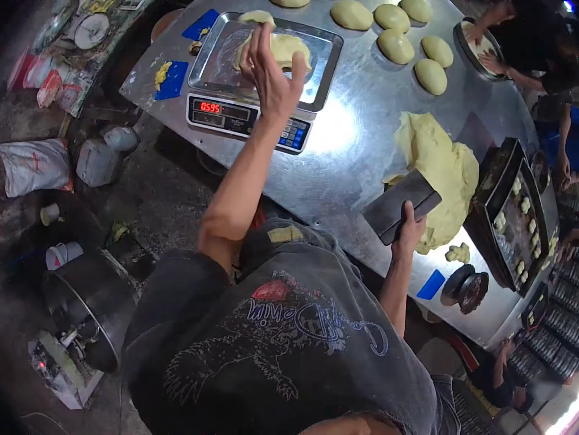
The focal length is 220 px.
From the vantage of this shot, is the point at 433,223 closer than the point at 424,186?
No

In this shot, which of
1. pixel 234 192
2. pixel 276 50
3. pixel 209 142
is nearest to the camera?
pixel 234 192

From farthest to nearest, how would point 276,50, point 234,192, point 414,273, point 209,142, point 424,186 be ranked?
point 414,273 → point 209,142 → point 424,186 → point 276,50 → point 234,192

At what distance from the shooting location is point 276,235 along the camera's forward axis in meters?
0.47

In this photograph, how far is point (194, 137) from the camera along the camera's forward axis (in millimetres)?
551

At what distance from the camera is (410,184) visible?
51.5cm

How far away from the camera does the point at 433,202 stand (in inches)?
19.07

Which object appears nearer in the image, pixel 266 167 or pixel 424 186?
pixel 266 167

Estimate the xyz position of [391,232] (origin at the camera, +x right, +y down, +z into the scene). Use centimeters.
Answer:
(25.3, 3.5, 51.1)

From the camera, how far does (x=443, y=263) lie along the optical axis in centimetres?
70.6

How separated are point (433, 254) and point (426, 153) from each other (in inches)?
15.05

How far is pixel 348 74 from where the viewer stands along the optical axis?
53.2 cm

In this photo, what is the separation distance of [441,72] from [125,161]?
1.94 m

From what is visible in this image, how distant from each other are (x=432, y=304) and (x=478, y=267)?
0.31m

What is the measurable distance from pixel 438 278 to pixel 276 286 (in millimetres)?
783

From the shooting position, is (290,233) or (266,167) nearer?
(266,167)

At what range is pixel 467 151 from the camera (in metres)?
0.57

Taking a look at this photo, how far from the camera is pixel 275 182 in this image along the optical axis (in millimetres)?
602

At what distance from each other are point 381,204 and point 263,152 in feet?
1.08

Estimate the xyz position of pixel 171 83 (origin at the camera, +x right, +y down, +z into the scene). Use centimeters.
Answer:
(-35.8, -39.6, 50.4)

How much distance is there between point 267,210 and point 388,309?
39.9 cm

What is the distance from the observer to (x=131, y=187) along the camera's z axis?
1.33 meters

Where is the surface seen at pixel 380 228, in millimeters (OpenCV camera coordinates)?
(223, 26, 519)
